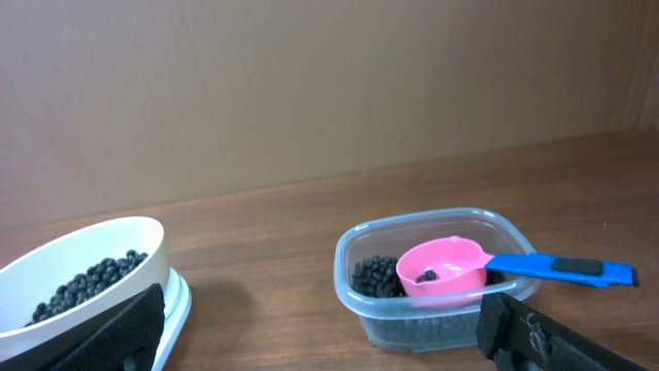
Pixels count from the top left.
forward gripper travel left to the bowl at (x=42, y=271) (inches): 8.3
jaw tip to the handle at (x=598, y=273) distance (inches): 8.0
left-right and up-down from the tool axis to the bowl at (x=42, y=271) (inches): 12.0 to the left, 6.3 down
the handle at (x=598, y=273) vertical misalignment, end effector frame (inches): 2.5 down
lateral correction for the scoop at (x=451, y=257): right
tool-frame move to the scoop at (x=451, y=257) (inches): 4.6 to the right, 4.7 down, 7.3 forward
